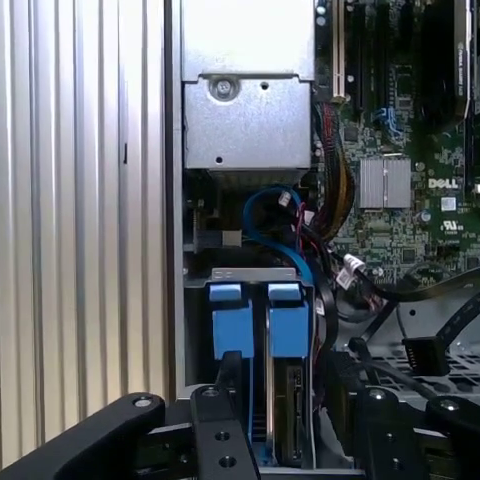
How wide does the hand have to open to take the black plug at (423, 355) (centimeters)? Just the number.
1.4
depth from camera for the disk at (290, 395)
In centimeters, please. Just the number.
21.4
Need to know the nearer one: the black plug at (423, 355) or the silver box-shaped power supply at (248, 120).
black plug
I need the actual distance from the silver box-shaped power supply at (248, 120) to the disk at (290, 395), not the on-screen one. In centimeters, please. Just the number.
14.6
